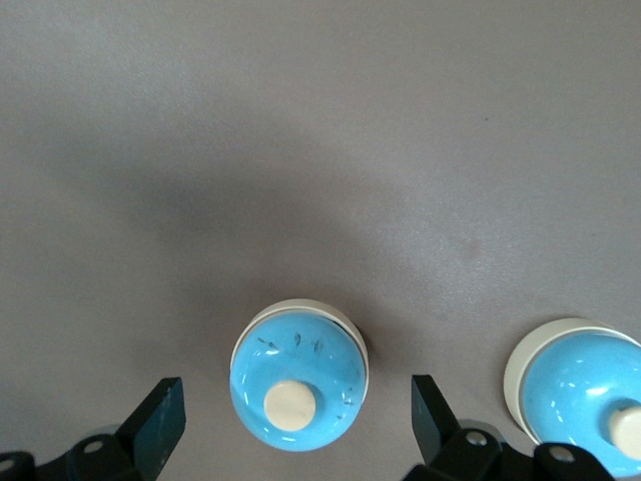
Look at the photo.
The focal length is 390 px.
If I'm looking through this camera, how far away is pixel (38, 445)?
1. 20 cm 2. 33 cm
1
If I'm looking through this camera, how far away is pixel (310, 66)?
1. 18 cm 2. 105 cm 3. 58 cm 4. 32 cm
1
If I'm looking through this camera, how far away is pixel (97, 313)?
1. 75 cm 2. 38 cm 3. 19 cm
3
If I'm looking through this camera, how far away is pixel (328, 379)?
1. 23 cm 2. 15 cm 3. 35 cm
2
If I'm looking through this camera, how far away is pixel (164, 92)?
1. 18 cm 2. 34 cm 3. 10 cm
1
